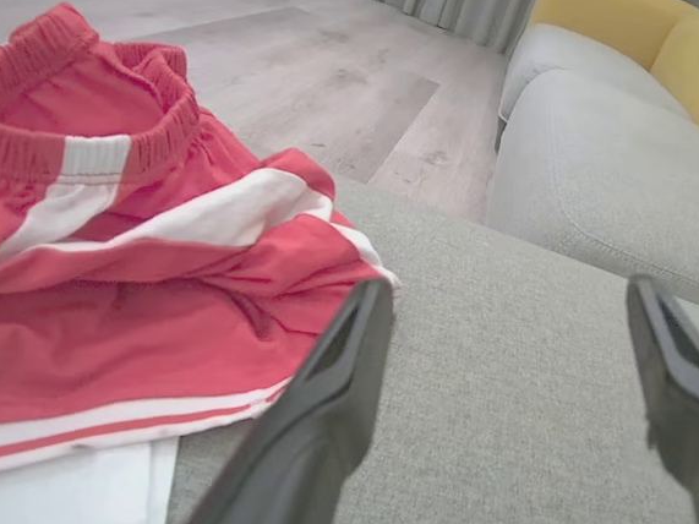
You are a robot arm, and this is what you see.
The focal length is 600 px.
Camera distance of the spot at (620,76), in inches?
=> Depth: 67.2 inches.
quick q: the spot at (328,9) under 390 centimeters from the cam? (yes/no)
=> Yes.
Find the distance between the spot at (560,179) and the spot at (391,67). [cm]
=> Straight line: 170.1 centimeters.
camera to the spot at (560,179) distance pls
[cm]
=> It's 74.5 centimeters away.
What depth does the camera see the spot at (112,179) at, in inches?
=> That's 9.2 inches.
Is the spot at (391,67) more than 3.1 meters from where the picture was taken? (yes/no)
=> No.
